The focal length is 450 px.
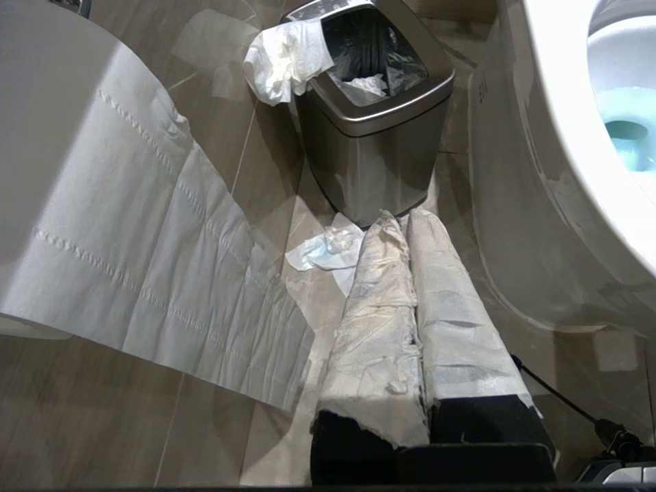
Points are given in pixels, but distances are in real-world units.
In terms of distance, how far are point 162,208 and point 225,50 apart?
36.0cm

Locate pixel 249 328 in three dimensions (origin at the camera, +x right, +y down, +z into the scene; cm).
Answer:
(-5.6, 6.0, 33.1)

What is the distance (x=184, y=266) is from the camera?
222mm

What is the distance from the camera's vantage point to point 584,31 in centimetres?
41.3

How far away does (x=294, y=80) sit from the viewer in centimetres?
57.6

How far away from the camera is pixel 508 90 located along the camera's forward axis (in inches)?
19.02

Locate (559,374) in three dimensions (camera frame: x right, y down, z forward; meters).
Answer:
(0.369, 0.205, 0.674)

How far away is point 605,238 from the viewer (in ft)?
1.102

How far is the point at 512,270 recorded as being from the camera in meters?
0.674

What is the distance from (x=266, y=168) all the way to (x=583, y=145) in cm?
43.7

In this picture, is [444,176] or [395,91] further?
[444,176]

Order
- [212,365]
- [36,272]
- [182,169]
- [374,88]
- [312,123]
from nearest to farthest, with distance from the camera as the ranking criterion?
[36,272] → [182,169] → [212,365] → [312,123] → [374,88]

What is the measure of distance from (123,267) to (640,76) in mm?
637

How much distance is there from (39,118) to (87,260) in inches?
1.84

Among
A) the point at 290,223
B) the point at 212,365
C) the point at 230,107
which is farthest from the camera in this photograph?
the point at 290,223

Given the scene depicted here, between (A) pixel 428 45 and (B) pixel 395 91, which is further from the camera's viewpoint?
(B) pixel 395 91

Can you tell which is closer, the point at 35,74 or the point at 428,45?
the point at 35,74

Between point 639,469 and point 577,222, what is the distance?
0.837ft

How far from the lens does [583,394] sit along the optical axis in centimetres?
65.9

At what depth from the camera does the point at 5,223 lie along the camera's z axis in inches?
5.30

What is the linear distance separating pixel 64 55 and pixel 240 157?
0.409 meters

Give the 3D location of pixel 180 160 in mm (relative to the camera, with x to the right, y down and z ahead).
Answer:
(-65, -38, 203)

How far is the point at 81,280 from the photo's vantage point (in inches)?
6.02
